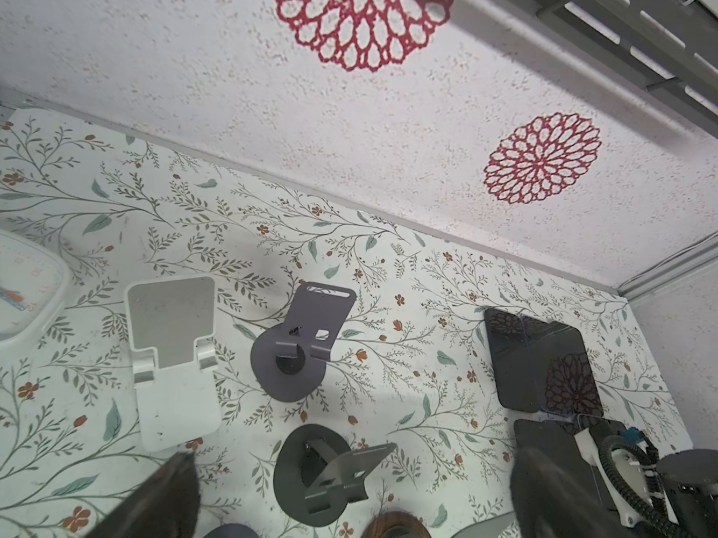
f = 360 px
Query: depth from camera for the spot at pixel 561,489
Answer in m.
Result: 0.074 m
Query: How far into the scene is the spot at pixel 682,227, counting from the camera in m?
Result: 0.682 m
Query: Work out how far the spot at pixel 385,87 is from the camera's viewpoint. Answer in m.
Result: 0.454 m
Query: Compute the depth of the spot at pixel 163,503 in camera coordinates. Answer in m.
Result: 0.078 m
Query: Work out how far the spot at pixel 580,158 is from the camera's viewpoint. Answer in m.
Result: 0.558 m
